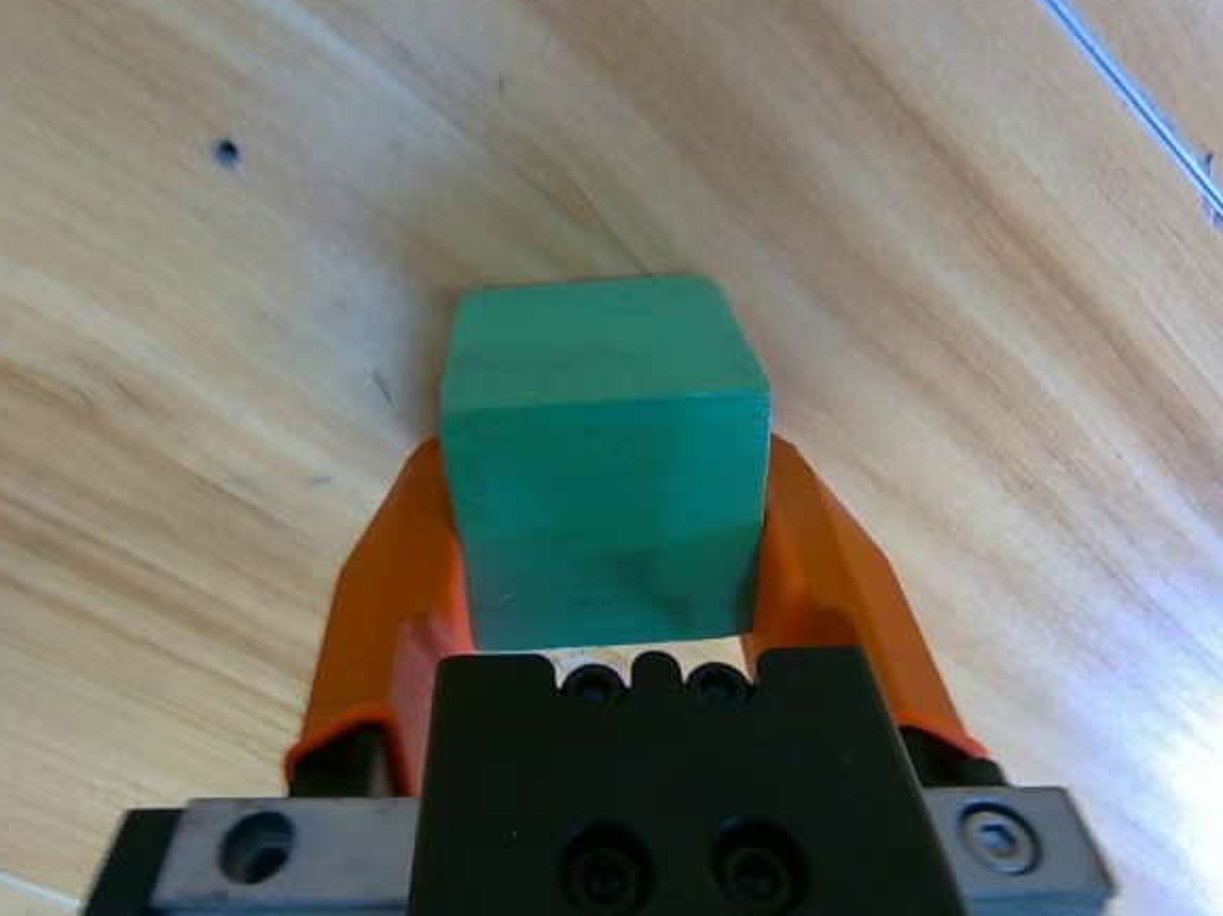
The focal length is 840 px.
grip width for the green cube - 3.9cm
length of the green cube - 5.5cm
